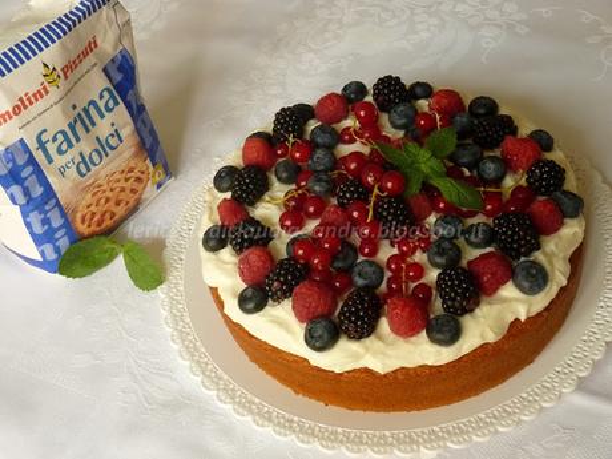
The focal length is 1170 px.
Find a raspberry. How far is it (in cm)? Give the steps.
Position in the image: (490, 272)
Edges: (476, 284), (507, 258)
Span in pixels = sqrt((507 - 476)^2 + (284 - 258)^2) = 40 px
Real span: about 2.3 cm
Depth = focal length * real span / span in pixels = 1170 * 2.3 / 40 = 67.3 cm
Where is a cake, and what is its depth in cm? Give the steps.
Position in the image: (394, 246)
Edges: (202, 260), (583, 230)
Span in pixels = sqrt((583 - 202)^2 + (260 - 230)^2) = 382 px
Real span: about 22.7 cm
Depth = focal length * real span / span in pixels = 1170 * 22.7 / 382 = 69.5 cm
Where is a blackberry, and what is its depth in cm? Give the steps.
Position in the image: (359, 313)
Edges: (351, 338), (369, 289)
Span in pixels = sqrt((369 - 351)^2 + (338 - 289)^2) = 52 px
Real span: about 2.9 cm
Depth = focal length * real span / span in pixels = 1170 * 2.9 / 52 = 65.2 cm
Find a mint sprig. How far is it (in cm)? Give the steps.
Position in the image: (433, 168)
Edges: (377, 144), (482, 204)
Span in pixels = sqrt((482 - 377)^2 + (204 - 144)^2) = 121 px
Real span: about 7.3 cm
Depth = focal length * real span / span in pixels = 1170 * 7.3 / 121 = 70.6 cm
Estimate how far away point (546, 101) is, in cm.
87.8
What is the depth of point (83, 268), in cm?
80.6
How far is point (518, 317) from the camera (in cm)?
67.2
